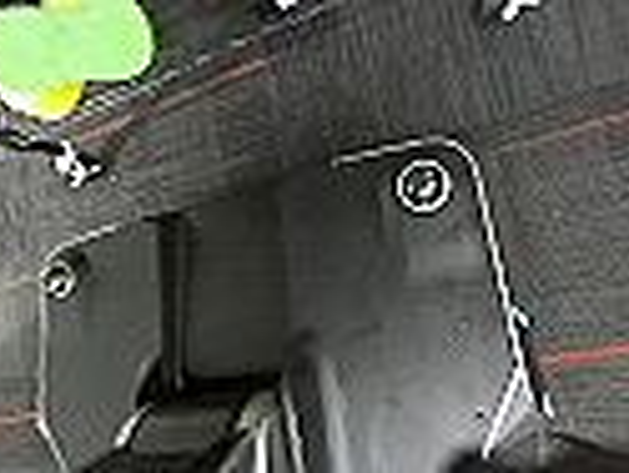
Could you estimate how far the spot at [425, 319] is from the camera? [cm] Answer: 43.6 cm
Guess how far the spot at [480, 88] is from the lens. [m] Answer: 0.700 m
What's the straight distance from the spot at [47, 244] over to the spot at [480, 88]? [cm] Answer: 100.5 cm
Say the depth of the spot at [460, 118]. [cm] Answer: 71.1 cm
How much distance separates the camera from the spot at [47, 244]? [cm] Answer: 106.4 cm
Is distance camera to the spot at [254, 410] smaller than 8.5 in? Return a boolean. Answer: false
